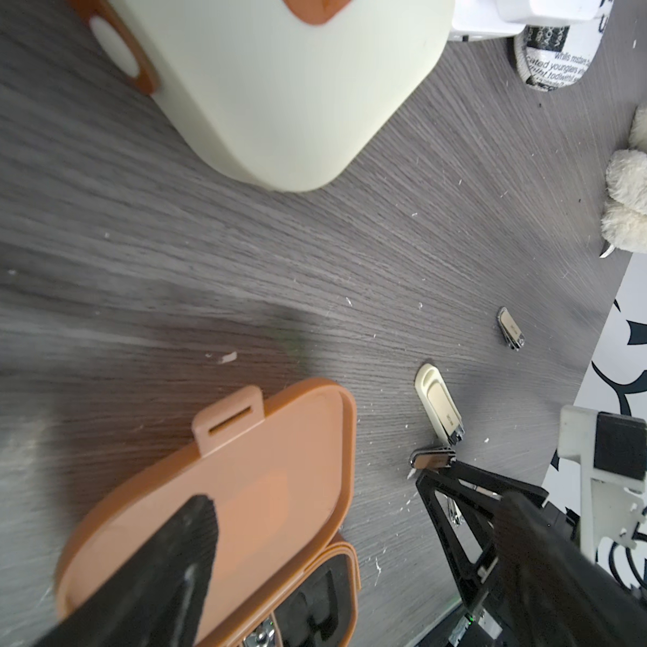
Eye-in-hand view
> Tell me how much farther the gripper must advance to line up with the shut cream case near (x=286, y=95). I need it in millimeters.
45
> how far to strafe and how far to raise or lower to aim at the shut cream case near (x=286, y=95)
I need it in millimeters. Positive means left and up.
(16, 93)
